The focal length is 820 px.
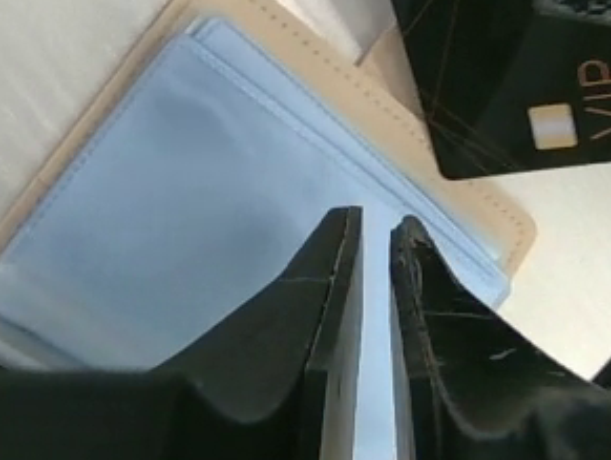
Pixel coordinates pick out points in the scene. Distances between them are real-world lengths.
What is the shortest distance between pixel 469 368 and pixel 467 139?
11.0 cm

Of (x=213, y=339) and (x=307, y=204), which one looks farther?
(x=307, y=204)

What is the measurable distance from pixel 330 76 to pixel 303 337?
0.101m

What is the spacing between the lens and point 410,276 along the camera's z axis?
112 mm

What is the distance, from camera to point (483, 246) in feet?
0.657

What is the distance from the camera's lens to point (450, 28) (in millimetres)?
171

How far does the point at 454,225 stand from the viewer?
196 mm

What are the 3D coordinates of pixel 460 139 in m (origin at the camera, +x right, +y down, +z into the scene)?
(0.036, -0.021, 0.185)

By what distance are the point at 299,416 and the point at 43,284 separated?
108mm

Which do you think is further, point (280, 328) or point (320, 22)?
point (320, 22)

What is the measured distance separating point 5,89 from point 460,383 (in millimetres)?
119

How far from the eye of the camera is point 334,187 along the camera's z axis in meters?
0.182

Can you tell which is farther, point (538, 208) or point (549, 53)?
point (538, 208)

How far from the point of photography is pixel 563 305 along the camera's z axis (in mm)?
212

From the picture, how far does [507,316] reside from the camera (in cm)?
20.7

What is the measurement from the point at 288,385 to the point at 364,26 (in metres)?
0.125

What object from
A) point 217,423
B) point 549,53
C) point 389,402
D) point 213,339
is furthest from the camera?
point 389,402

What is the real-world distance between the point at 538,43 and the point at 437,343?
9.7 cm

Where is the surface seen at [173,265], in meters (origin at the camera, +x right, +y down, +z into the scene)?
(-0.027, 0.007, 0.171)

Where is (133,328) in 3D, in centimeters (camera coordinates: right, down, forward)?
(-3.4, 1.9, 16.9)

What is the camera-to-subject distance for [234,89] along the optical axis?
17.2 cm

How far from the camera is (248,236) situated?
0.176 meters

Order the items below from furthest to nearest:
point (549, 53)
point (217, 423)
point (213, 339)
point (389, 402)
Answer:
point (389, 402), point (549, 53), point (213, 339), point (217, 423)
